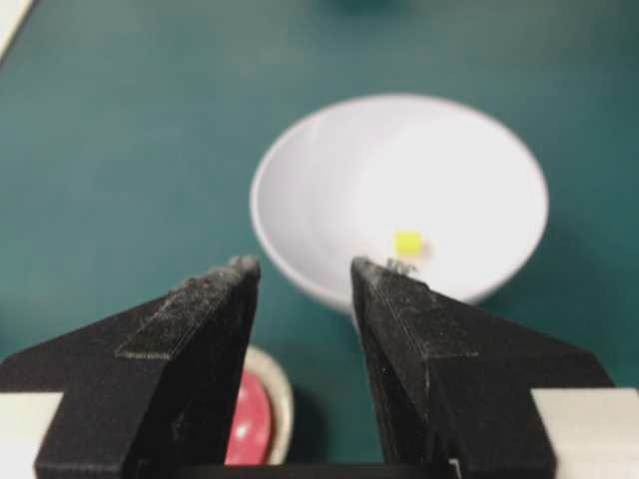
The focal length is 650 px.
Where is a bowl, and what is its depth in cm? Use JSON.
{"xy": [400, 151], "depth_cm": 40.4}
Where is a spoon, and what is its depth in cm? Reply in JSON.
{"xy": [249, 423], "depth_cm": 30.5}
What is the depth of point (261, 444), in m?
0.297
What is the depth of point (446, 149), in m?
0.394
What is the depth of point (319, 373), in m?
0.343
